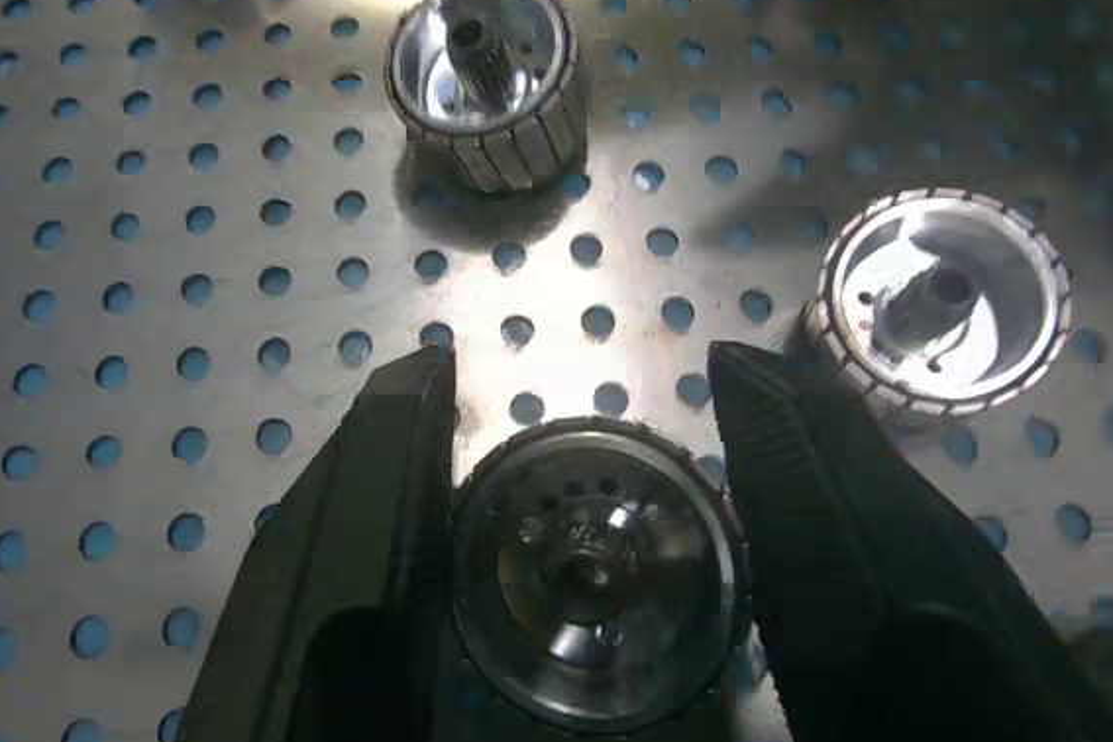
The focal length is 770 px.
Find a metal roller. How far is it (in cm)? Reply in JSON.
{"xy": [593, 572], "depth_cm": 9.6}
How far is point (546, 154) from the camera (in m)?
0.14
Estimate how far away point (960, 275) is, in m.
0.12
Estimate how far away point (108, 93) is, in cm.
16.6
